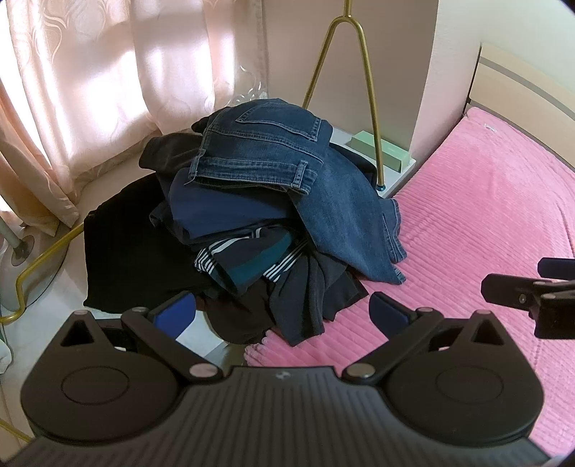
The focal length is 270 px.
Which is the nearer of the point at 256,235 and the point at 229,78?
the point at 256,235

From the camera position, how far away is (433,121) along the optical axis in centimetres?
82.3

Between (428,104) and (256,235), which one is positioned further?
(428,104)

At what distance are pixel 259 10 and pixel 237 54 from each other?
0.211m

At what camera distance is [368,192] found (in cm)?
48.4

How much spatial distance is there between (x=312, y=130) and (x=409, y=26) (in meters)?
0.483

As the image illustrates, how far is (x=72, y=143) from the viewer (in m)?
0.620

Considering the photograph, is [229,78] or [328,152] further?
[229,78]

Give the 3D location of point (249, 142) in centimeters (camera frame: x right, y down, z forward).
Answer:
(-6.7, -16.7, 43.0)

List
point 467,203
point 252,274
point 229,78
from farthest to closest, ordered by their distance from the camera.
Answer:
point 229,78
point 467,203
point 252,274

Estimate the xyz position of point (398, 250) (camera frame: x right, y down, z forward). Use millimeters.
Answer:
(237, 20, 548)

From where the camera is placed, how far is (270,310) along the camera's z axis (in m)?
0.465

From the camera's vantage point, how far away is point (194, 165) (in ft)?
1.340

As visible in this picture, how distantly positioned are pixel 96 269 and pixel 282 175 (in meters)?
0.459

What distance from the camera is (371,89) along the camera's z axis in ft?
1.870

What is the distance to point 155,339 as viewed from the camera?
7.6 cm

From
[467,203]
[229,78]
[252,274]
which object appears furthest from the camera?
[229,78]

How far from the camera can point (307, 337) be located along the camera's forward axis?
0.458m

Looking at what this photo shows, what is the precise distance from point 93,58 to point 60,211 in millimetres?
476

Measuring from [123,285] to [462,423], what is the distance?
0.587 meters

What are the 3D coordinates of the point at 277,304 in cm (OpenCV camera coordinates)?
(-2.0, 10.9, 45.7)

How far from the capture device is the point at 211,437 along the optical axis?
0.041 metres

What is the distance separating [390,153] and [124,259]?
0.779m
